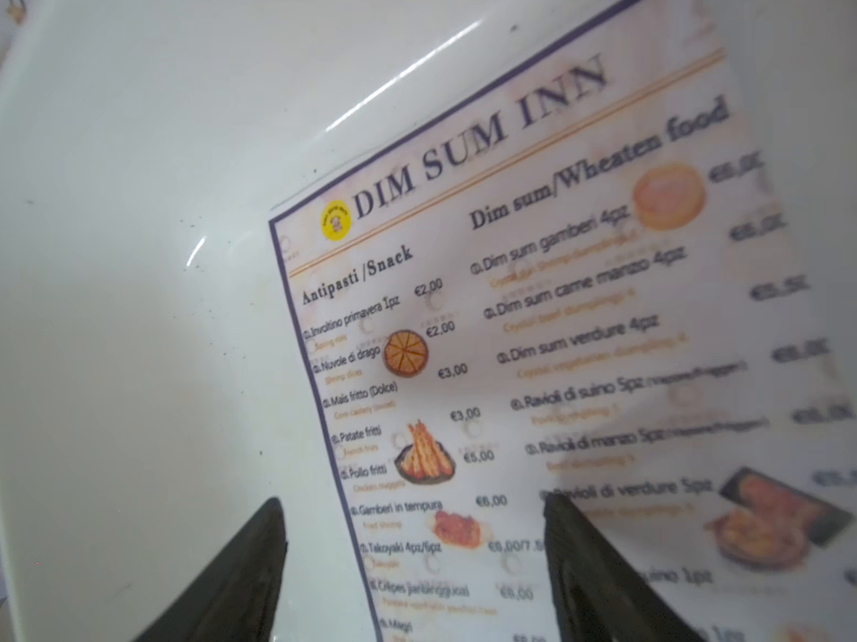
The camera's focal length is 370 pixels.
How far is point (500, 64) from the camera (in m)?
0.097
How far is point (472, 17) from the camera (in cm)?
9.3
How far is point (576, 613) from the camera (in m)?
0.080
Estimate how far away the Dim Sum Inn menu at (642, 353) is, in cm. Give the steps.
Real span ≈ 13.9 cm
Endpoints: (326, 441), (814, 306)
Span in the image = sqrt((814 - 326)^2 + (441 - 306)^2) = 506 px
Distance = focal length * real span / span in the image = 370 * 13.9 / 506 = 10.2 cm
